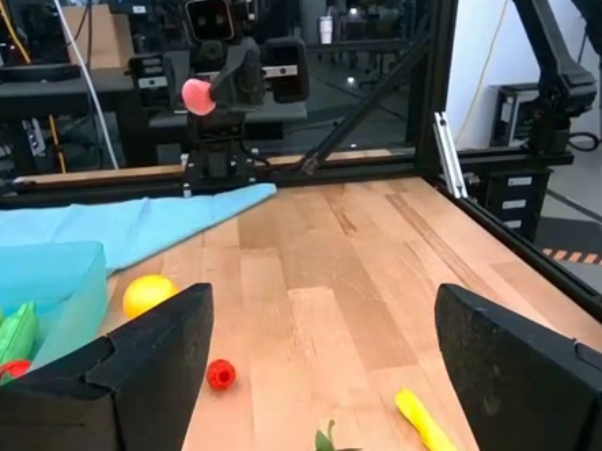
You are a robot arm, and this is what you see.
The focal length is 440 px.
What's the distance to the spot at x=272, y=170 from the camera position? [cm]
76.1 cm or so.
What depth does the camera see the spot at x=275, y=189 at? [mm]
Approximately 721 mm.
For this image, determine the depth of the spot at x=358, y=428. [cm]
Maybe 31.9 cm.
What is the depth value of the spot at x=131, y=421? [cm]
It's 6.3 cm away.
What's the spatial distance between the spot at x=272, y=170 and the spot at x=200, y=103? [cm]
The distance is about 36.6 cm.
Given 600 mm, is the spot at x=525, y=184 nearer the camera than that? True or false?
False.
